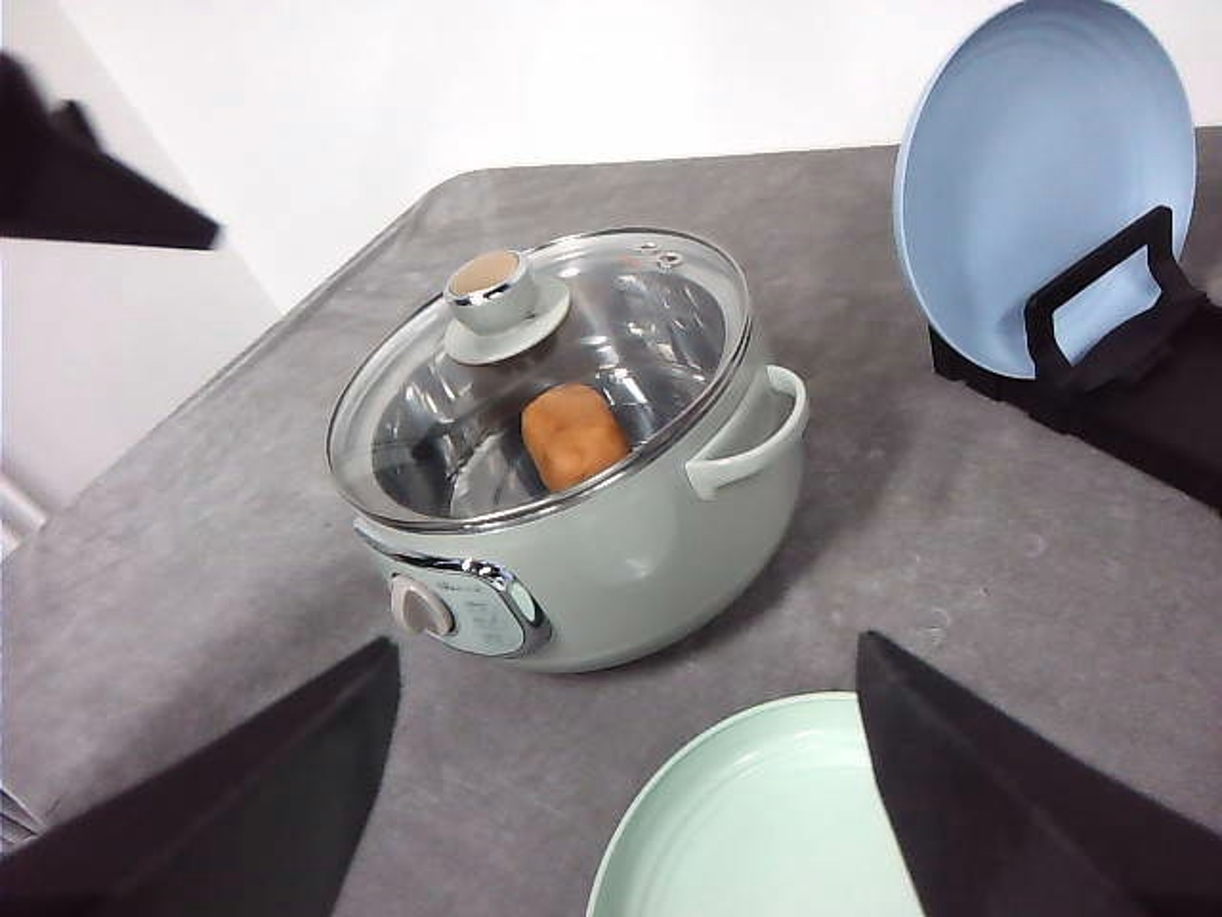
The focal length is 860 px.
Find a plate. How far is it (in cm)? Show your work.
Location: (1051, 132)
Edge pixels: (911, 283), (1171, 61)
Size in pixels = √((1171 - 911)² + (283 - 61)²) = 342 px
Physical size ≈ 19.4 cm
Distance from the camera = focal length × physical size / size in pixels = 860 × 19.4 / 342 = 48.8 cm
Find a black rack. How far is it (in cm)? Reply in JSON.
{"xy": [1142, 396], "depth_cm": 46.9}
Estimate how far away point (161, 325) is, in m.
1.471
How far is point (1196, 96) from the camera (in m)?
0.638
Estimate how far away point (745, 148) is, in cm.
87.3
